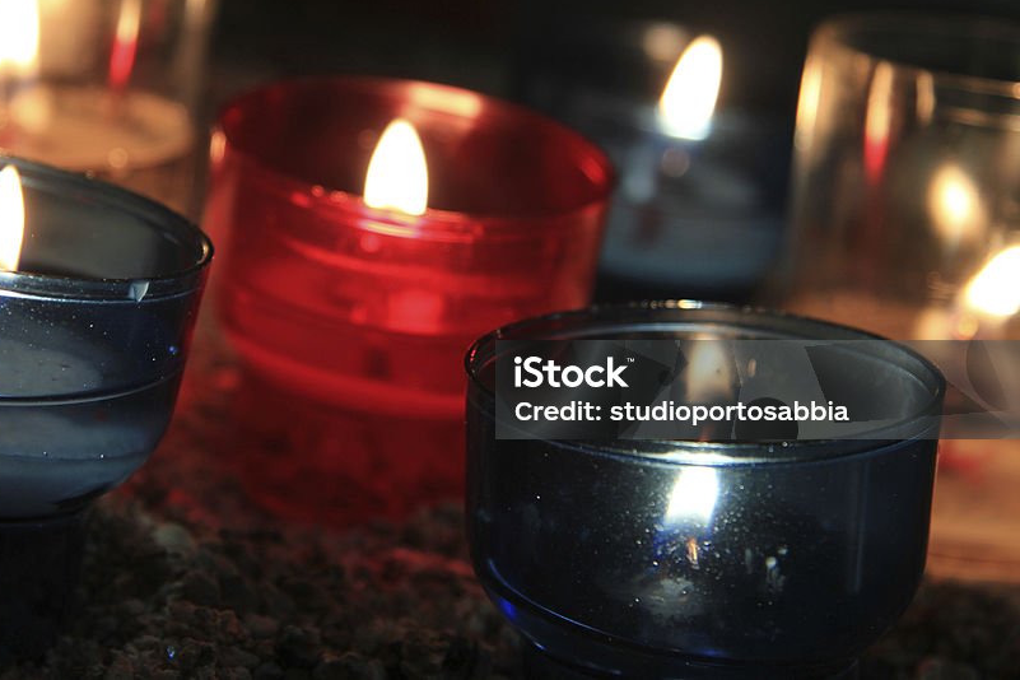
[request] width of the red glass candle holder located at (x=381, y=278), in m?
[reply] 0.056
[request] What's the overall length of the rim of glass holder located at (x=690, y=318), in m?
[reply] 0.060
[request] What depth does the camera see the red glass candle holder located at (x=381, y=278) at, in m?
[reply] 0.380
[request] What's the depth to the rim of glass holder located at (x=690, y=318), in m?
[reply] 0.347
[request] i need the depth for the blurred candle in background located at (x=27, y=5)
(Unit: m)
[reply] 0.450
